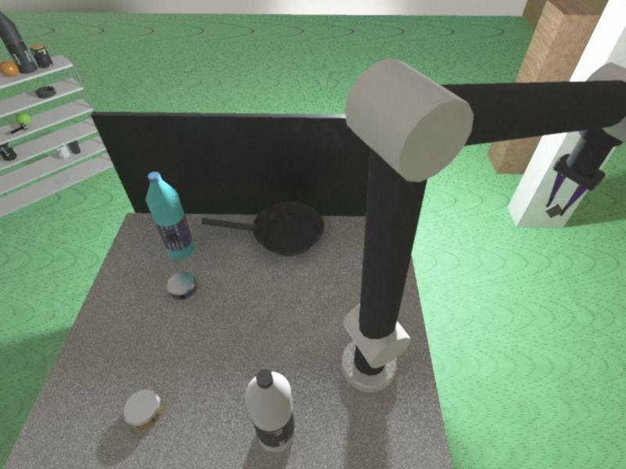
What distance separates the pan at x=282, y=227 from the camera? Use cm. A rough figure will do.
It's 138 cm away.
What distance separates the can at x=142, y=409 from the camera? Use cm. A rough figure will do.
It's 94 cm away.
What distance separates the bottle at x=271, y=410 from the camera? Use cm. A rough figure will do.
It's 74 cm away.
